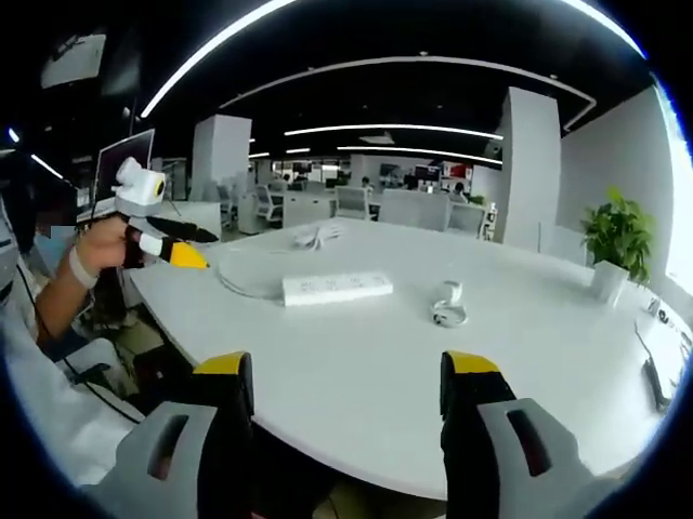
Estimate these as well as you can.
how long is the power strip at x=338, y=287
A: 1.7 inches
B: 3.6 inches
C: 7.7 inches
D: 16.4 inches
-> C
